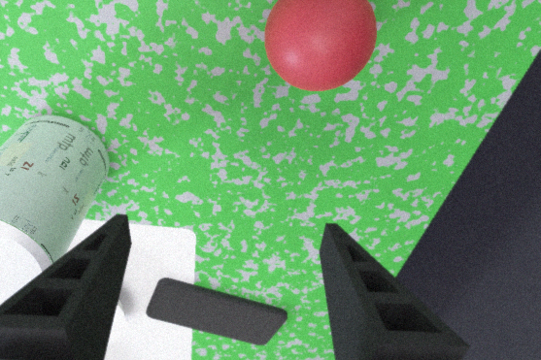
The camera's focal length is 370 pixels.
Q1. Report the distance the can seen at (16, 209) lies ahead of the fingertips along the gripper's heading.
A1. about 0.052 m

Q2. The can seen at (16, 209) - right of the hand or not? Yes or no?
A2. no

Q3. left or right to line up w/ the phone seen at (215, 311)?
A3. left

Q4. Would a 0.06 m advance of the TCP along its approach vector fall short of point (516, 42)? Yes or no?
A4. yes

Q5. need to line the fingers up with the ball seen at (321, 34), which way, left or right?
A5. right

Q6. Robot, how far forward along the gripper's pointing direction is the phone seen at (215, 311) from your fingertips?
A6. about 0.142 m

